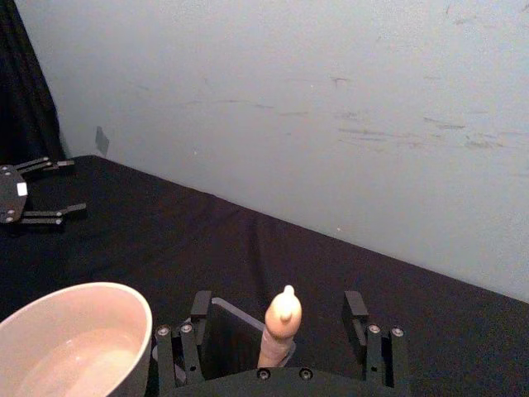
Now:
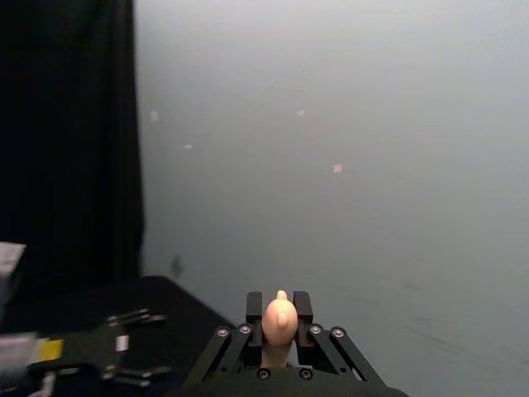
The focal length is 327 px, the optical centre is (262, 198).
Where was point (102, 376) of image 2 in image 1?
[4, 220]
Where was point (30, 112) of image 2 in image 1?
out of view
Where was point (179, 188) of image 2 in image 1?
[77, 44]
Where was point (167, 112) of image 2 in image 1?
out of view
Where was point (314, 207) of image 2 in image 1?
[226, 17]
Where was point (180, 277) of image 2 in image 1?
[108, 151]
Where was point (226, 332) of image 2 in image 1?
on the gripper
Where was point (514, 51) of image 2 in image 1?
out of view
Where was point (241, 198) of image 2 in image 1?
[147, 34]
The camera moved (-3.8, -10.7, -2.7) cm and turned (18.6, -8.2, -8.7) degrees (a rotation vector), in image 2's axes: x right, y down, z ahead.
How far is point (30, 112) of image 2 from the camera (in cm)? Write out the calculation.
Same point in image 1: out of view, so can't triangulate
Depth ≈ 84.5 cm
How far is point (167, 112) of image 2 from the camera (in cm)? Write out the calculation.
Same point in image 1: out of view, so can't triangulate
Depth ≈ 85.3 cm
